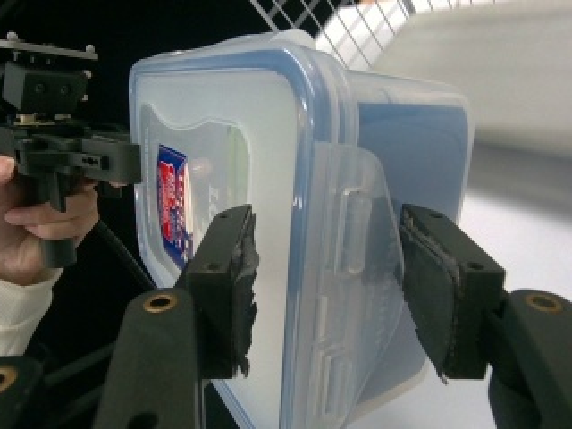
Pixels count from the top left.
the depth at the container seen at [222, 134] (centimetres)? Round it. Leave out the unit.
=> 14
depth of the spot at pixel [555, 36]
(in centimetres) Round it. Leave out the unit.
=> 31
Along the viewing direction, how far away is the spot at pixel [201, 109] (centimetres)? Round it. Leave out the unit.
=> 17
Distance of the container seen at [222, 134] relative to the spot at pixel [267, 192] (centimetres)? Round it. Leave out the unit.
=> 5
I'd like to know the distance between the spot at pixel [555, 36] and the spot at pixel [560, 265]. (in centimetres) Round it. Leave out the unit.
=> 20
I want to know how far the spot at pixel [238, 215] is from the camera. (in centimetres) Round it. Leave out the unit.
=> 9
